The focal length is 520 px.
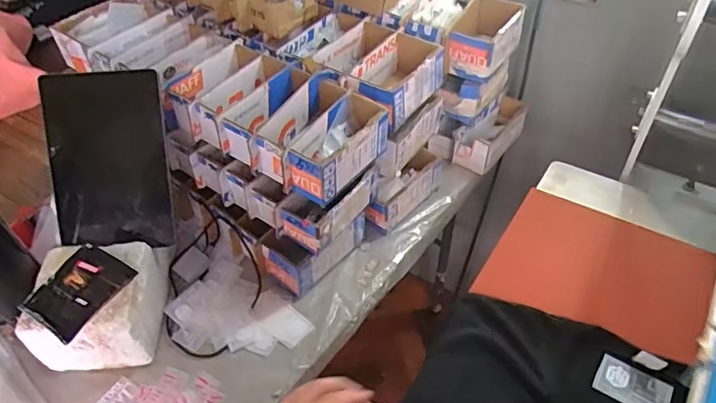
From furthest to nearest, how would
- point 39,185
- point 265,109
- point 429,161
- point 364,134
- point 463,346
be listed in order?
point 39,185 → point 429,161 → point 265,109 → point 364,134 → point 463,346

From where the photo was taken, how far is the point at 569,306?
0.61m

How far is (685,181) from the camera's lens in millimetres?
911

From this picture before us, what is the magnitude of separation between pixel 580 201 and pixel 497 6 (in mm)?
419

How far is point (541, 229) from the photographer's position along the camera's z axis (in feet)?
2.34

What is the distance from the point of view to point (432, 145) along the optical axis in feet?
3.18

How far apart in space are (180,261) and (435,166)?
44.9 centimetres

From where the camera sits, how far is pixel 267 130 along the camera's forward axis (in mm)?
722

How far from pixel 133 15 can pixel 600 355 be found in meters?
0.93

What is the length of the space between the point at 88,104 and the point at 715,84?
0.95 m

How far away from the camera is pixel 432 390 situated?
22.85 inches

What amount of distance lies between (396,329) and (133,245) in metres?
0.89

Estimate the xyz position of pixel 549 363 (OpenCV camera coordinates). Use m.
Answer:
(0.209, 0.177, 0.566)

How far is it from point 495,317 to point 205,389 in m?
0.39

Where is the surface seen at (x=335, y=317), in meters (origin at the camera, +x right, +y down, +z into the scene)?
(-0.033, 0.171, 0.763)

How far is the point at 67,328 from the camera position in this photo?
2.045 ft

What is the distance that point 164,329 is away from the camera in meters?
0.76

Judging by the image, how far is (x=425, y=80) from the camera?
32.86 inches

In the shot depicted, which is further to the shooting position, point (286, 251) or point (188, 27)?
point (188, 27)

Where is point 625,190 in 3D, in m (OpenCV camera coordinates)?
(0.401, -0.016, 0.778)

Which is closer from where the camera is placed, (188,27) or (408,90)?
(408,90)

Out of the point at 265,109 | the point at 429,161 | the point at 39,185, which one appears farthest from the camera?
the point at 39,185

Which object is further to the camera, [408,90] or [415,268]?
[415,268]
